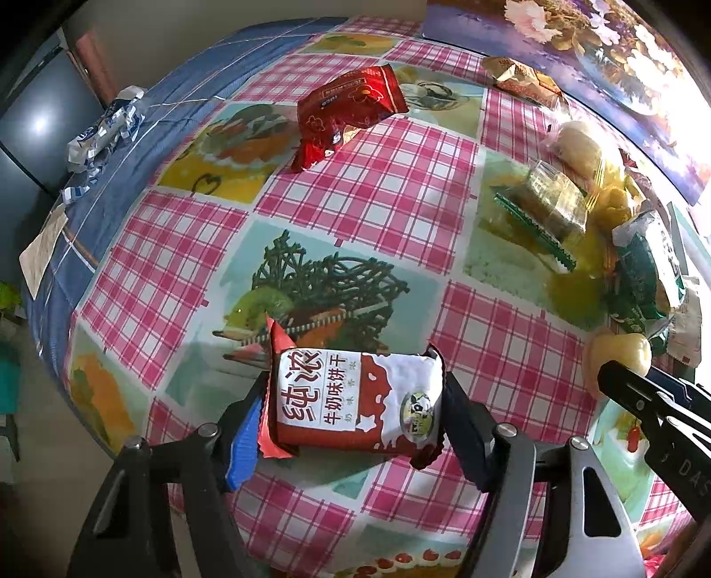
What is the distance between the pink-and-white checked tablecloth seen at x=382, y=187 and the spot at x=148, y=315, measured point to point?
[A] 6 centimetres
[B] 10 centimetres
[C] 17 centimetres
[C] 17 centimetres
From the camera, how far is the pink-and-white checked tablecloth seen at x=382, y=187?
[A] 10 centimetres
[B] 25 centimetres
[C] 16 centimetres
[C] 16 centimetres
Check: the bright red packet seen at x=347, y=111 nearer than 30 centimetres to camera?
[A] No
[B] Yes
[B] Yes
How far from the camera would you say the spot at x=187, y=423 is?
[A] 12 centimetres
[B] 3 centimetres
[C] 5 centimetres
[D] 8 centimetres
[A] 12 centimetres
